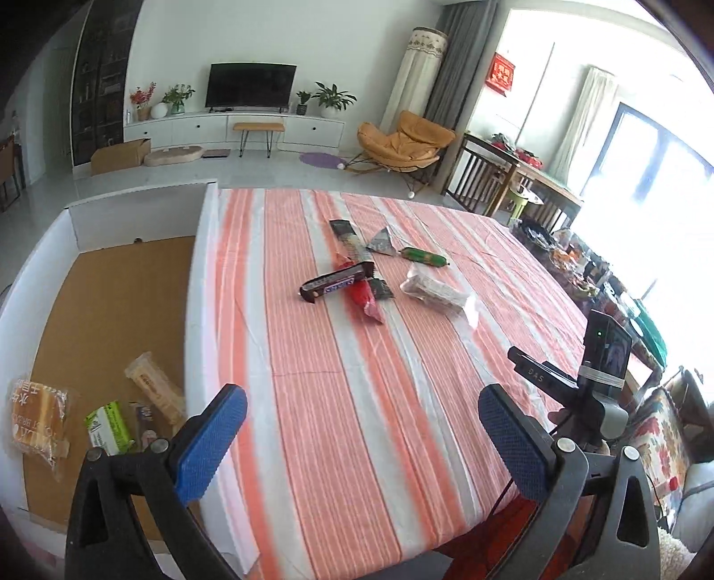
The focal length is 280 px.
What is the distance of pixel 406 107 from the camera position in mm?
2271

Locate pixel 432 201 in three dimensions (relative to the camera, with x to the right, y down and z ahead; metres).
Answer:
(0.643, -0.947, 2.297)

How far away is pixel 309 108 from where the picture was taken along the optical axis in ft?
7.528

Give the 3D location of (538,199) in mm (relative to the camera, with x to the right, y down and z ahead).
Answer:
(1517, -916, 1862)

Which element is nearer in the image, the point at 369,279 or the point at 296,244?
the point at 369,279

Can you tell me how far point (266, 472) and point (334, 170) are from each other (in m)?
2.514

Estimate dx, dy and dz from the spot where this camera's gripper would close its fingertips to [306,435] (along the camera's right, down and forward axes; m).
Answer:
(-0.055, 0.095, 0.121)

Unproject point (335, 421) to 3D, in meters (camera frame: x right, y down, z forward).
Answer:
(-0.027, 0.120, 0.271)

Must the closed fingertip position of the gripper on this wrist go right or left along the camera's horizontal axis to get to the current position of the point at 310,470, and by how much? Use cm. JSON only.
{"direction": "left", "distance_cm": 4.8}

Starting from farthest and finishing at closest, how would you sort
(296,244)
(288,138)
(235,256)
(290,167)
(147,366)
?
(288,138), (290,167), (296,244), (235,256), (147,366)

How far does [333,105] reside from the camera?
2.290 metres

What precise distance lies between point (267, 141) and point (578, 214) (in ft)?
11.618

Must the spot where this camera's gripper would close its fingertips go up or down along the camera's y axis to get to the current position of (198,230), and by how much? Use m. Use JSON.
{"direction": "up", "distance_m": 0.124}

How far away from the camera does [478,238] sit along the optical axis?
71.4cm

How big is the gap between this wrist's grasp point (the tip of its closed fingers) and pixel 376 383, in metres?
0.196

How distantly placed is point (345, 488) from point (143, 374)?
243 mm

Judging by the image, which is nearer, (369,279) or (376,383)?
(376,383)

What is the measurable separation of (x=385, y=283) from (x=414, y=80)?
9.348 feet

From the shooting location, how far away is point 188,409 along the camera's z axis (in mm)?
150

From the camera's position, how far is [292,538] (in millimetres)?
173

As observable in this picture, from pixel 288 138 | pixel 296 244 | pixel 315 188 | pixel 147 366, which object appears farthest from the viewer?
pixel 288 138

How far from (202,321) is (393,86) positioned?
3273mm

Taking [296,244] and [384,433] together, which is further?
[296,244]

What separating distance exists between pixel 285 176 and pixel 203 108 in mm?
1428

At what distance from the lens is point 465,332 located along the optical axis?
422 millimetres

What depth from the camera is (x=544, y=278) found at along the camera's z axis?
2.215 feet

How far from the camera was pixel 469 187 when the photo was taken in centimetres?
224.6
